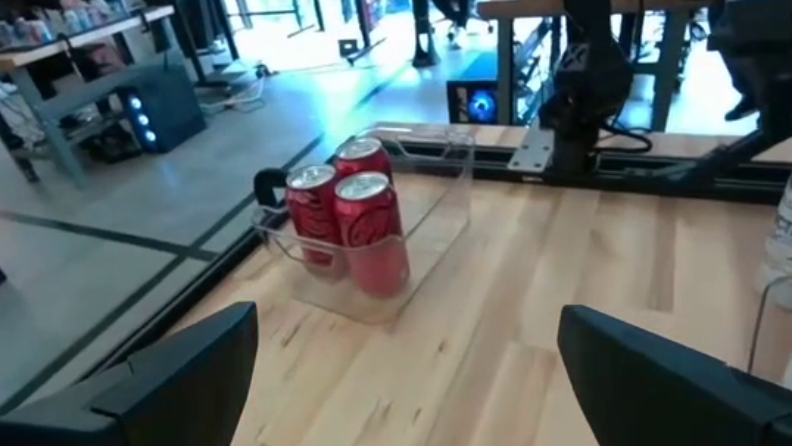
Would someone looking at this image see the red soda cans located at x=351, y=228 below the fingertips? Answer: No.
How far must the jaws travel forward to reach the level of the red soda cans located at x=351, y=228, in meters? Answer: The red soda cans located at x=351, y=228 is 0.358 m ahead.
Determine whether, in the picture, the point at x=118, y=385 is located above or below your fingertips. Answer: In the picture, the point at x=118, y=385 is below the fingertips.
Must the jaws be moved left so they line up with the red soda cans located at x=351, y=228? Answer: Yes
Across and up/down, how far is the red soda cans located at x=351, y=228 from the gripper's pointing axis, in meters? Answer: The alignment correction needed for the red soda cans located at x=351, y=228 in the end effector's frame is 0.027 m left and 0.093 m down.
